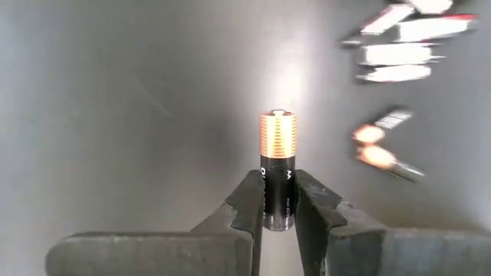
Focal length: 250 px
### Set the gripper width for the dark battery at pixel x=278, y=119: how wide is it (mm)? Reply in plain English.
The dark battery at pixel x=278, y=119 measures 13mm across.

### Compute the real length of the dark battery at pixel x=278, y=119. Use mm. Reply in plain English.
The actual length of the dark battery at pixel x=278, y=119 is close to 48mm.

